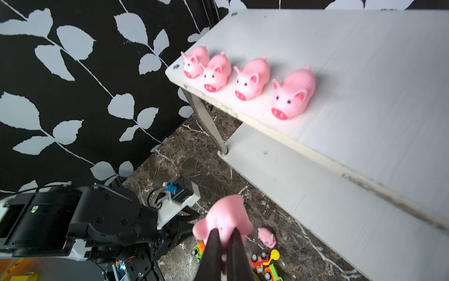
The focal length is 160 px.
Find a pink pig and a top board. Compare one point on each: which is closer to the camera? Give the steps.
Pink pig: pixel (226, 214), depth: about 9.3 cm
Top board: pixel (364, 60), depth: about 15.9 cm
Depths: 9.3 < 15.9
Answer: pink pig
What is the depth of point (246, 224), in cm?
9.7
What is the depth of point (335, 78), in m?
0.160
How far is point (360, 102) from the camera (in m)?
0.139
